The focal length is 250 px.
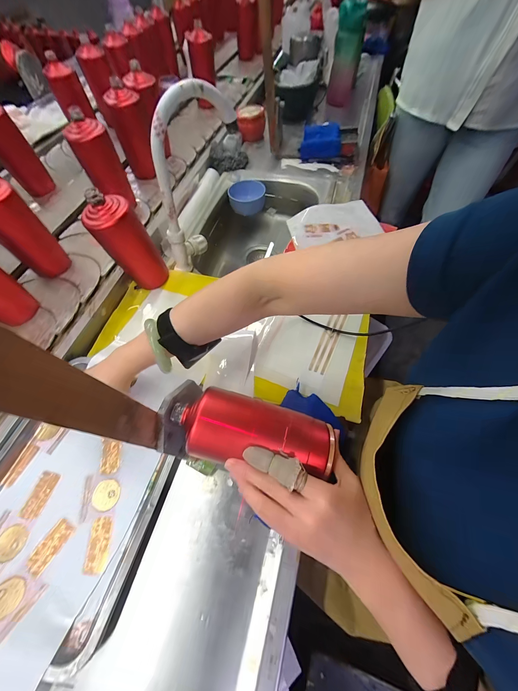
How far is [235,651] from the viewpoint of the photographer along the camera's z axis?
0.923ft

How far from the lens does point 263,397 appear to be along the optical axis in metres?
0.421

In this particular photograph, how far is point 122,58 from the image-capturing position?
844 millimetres

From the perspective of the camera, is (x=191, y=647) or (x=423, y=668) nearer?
(x=423, y=668)

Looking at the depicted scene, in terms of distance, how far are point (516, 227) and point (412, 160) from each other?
3.281 feet

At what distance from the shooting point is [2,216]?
438 millimetres

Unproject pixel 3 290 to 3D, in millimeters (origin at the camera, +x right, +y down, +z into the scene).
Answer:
(-465, -99, 448)

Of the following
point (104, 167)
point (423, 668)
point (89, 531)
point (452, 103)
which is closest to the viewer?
point (423, 668)

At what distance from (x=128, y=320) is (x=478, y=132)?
1.074m

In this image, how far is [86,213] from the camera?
0.405m

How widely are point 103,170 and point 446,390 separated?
0.772 metres

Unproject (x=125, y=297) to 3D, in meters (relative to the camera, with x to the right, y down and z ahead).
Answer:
(-0.296, -0.107, 0.544)

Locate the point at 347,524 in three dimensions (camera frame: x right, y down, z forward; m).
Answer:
(0.085, 0.172, 0.236)

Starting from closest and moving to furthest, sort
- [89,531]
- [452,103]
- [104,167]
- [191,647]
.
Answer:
1. [191,647]
2. [89,531]
3. [104,167]
4. [452,103]

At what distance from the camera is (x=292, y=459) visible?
0.264 metres

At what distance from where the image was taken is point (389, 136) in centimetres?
79.6

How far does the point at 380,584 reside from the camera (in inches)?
8.88

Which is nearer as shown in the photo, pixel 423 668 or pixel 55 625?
pixel 423 668

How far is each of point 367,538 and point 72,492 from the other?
0.401 meters

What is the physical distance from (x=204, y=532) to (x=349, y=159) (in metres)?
1.059

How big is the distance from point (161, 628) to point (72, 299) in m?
0.555

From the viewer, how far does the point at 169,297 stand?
53.9 cm

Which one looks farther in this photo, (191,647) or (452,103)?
(452,103)
